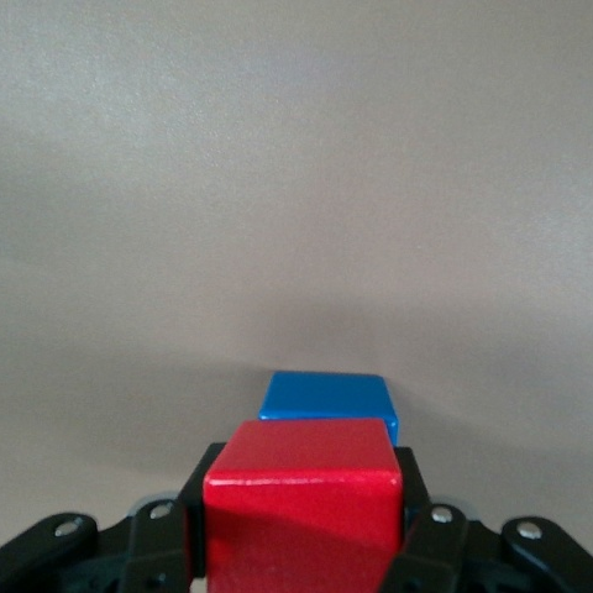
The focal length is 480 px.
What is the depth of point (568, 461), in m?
0.22
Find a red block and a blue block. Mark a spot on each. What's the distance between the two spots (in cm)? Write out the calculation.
Red block: pixel (303, 504), depth ≈ 12.4 cm
Blue block: pixel (328, 400), depth ≈ 17.9 cm
Difference across the image ≈ 1.6 cm
Depth difference = 17.9 - 12.4 = 5.5 cm
Distance = sqrt(difference across the image^2 + depth difference^2) = sqrt(1.6^2 + 5.5^2) = 5.7 cm
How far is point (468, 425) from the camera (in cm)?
21.7
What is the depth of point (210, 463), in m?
0.14
